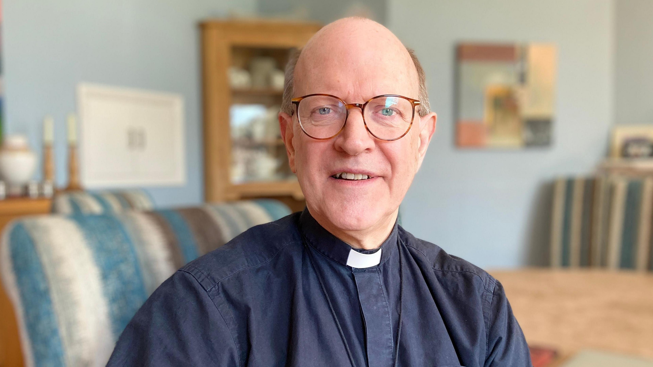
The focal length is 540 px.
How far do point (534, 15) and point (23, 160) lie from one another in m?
2.87

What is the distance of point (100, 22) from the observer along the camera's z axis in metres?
3.19

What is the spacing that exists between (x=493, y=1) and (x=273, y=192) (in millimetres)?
1794

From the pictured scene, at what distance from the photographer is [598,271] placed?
6.51 feet

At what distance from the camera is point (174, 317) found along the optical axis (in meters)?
0.65

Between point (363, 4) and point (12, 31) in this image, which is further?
point (363, 4)

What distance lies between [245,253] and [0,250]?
1.45 ft

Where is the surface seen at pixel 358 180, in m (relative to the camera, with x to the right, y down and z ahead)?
(0.04, 0.00, 0.61)

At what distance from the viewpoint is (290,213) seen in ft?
3.06

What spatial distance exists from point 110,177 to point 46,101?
59 cm

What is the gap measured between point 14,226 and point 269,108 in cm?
292

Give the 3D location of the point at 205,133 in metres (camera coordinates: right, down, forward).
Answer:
(-0.84, -0.35, 3.78)

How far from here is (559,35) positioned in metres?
3.25

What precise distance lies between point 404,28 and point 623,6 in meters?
1.42

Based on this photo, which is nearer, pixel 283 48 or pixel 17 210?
pixel 17 210

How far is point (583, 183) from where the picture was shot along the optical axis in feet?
10.3

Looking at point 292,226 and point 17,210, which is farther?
point 17,210

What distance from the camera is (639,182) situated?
269 cm

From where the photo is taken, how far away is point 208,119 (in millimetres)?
3703

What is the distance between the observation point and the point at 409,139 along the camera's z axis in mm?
620

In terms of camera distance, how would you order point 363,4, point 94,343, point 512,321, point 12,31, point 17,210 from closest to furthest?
point 512,321
point 94,343
point 17,210
point 12,31
point 363,4

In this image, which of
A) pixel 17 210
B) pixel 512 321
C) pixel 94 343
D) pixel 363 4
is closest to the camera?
pixel 512 321

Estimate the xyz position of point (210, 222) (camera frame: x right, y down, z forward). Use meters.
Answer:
(-0.25, 0.08, 1.14)
